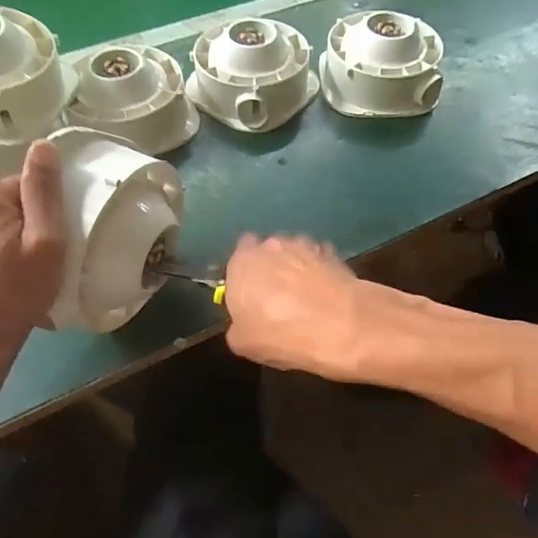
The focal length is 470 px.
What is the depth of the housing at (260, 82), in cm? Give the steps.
Endpoints: (186, 82), (319, 82)
Physical span ≈ 14.9 cm
Apparent span = 319 - 186 = 133 px
Distance = focal length × physical span / apparent span = 470 × 14.9 / 133 = 52.7 cm
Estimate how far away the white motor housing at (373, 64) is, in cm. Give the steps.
Endpoints: (319, 57), (443, 57)
Physical span ≈ 14.2 cm
Apparent span = 443 - 319 = 124 px
Distance = focal length × physical span / apparent span = 470 × 14.2 / 124 = 53.8 cm
